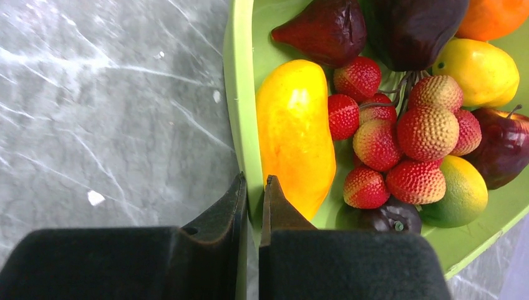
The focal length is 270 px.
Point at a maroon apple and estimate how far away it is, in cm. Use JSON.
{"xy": [498, 157], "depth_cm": 25.3}
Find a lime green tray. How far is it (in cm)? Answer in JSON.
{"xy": [508, 205], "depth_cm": 26.1}
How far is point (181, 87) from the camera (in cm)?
18.9
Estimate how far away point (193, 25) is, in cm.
18.6
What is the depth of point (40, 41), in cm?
15.2
